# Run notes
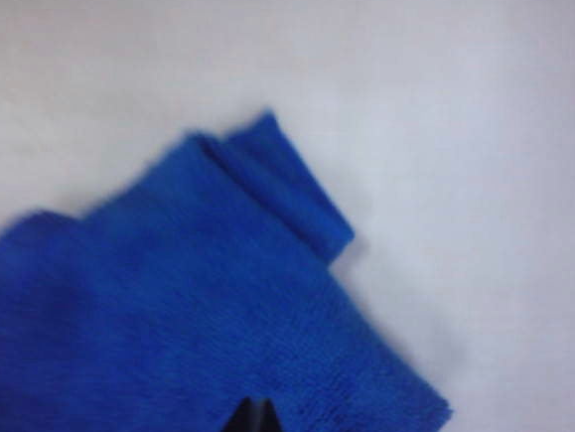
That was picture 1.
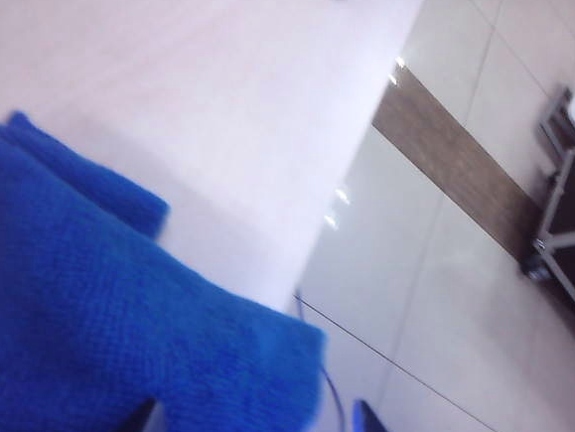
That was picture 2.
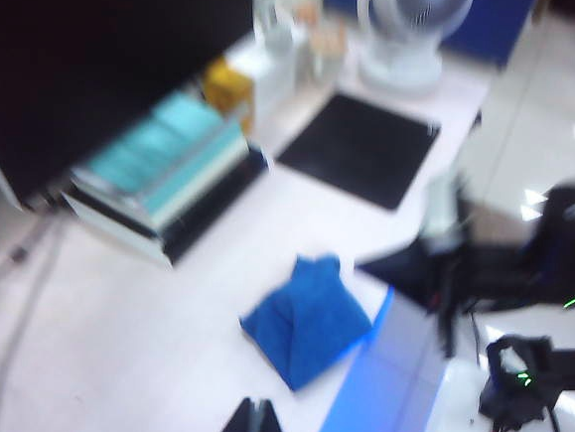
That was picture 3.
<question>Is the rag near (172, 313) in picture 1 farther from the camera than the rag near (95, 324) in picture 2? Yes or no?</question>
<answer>Yes</answer>
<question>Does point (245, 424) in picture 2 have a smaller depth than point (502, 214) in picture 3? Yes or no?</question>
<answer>Yes</answer>
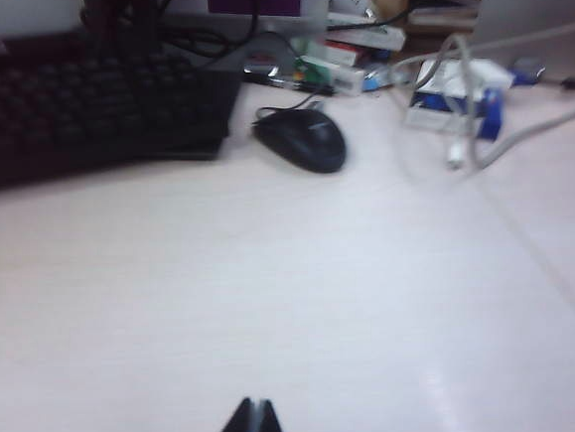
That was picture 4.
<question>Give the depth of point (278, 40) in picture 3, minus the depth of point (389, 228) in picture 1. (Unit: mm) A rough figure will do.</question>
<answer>795 mm</answer>
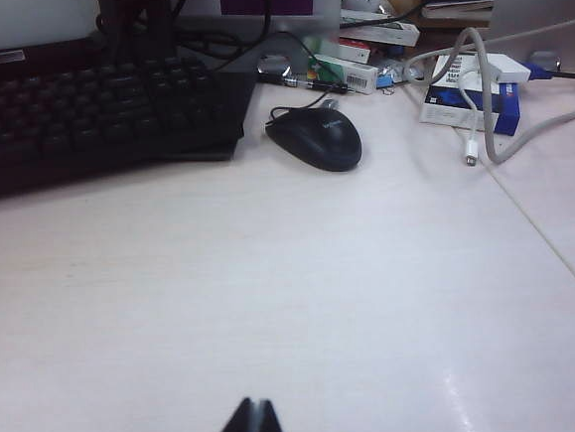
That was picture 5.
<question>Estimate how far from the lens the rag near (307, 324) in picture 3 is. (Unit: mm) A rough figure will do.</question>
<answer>Around 620 mm</answer>
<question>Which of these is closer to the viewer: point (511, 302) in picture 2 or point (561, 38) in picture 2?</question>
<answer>Point (511, 302) in picture 2</answer>
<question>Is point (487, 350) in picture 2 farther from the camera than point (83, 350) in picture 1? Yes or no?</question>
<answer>Yes</answer>
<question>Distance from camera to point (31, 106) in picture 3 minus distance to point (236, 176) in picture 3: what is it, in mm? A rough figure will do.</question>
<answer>Around -315 mm</answer>
